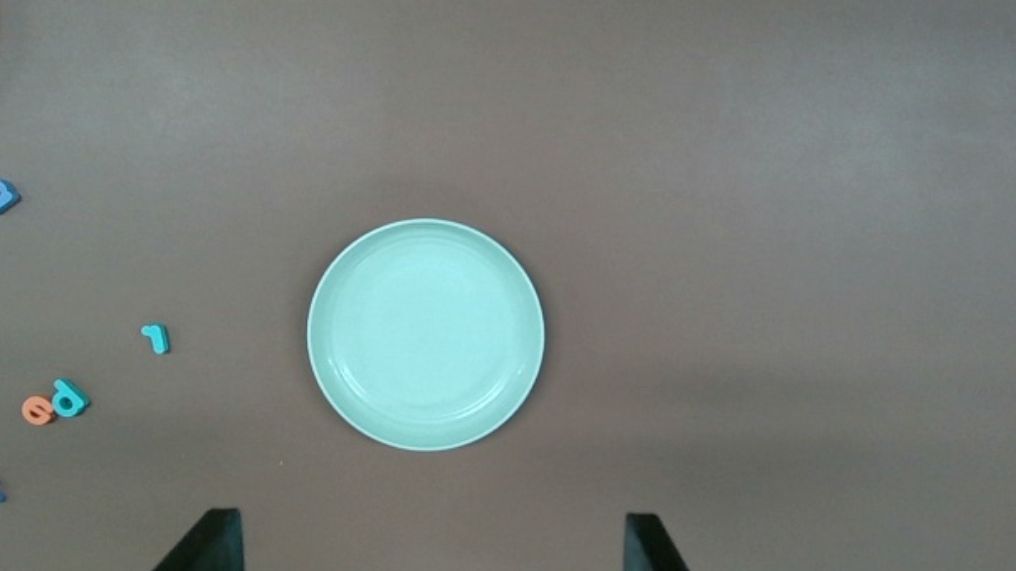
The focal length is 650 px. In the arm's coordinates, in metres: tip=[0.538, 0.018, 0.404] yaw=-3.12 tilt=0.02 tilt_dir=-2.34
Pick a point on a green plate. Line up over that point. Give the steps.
Green plate: pixel (424, 323)
Spot straight below the gripper: (459, 313)
Error right in the picture ≈ -0.030 m
Error up in the picture ≈ -0.007 m
Picture right, in the arm's axes = (cos(yaw), sin(yaw)) = (cos(-3.12), sin(-3.12)) = (-1.000, -0.022)
Picture up, in the arm's axes = (-sin(yaw), cos(yaw)) = (0.022, -1.000)
Move = error right · picture right + error up · picture up = -0.030 · (-1.000, -0.022) + (-0.007) · (0.022, -1.000) = (0.030, 0.008) m
Goal = tip + move = (0.538, 0.018) + (0.030, 0.008) = (0.568, 0.026) m
Length of the move = √(0.030² + 0.008²) = 0.031 m
Lined up already (within 0.02 m)? 0.031 ≥ 0.02, so no
